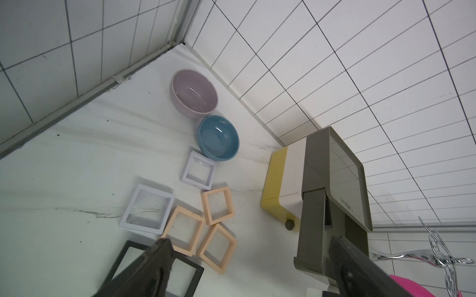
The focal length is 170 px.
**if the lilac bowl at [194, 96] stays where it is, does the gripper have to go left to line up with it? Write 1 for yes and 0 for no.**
1

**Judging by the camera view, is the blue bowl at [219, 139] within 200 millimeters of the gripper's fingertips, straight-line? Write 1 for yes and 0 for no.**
0

